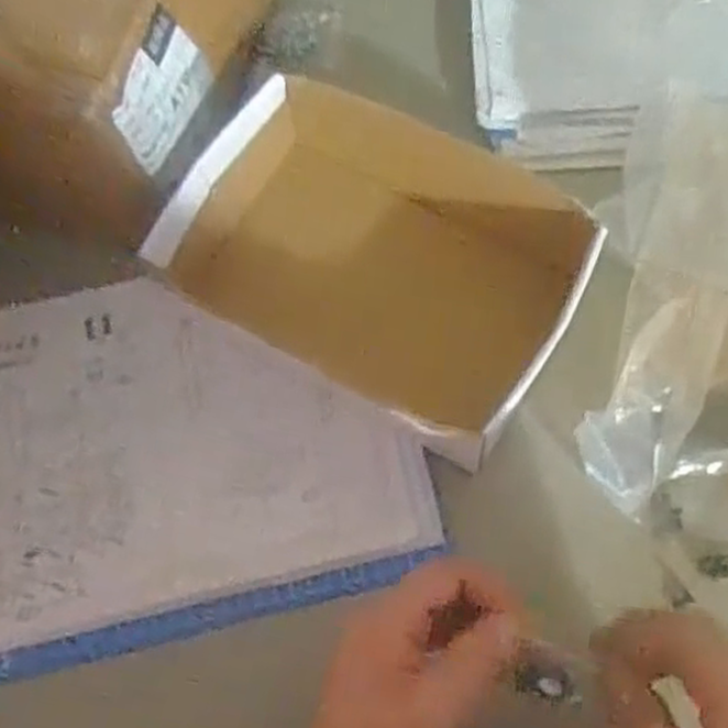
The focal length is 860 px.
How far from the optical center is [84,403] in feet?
1.770

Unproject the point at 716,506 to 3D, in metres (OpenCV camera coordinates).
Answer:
(0.205, 0.083, 0.480)

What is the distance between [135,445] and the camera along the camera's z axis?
1.739 ft

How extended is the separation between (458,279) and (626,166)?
121 millimetres

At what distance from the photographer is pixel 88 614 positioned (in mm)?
495

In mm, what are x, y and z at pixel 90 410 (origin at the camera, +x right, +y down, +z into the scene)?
(-166, 29, 538)

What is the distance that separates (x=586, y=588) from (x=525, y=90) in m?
0.334

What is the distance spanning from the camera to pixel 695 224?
1.651 feet

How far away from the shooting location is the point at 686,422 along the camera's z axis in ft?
1.525

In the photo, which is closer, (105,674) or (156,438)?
(105,674)

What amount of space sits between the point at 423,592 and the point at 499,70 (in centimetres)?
37.9

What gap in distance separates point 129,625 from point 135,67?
1.013 feet

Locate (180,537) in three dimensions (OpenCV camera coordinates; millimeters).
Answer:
(-106, 101, 505)

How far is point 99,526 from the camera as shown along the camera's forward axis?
0.514m

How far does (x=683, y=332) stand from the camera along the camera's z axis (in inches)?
18.68

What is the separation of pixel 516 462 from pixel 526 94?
25.6 cm

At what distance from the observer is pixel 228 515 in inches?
19.92

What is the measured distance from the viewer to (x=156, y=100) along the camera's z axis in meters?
0.509

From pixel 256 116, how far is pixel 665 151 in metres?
0.249
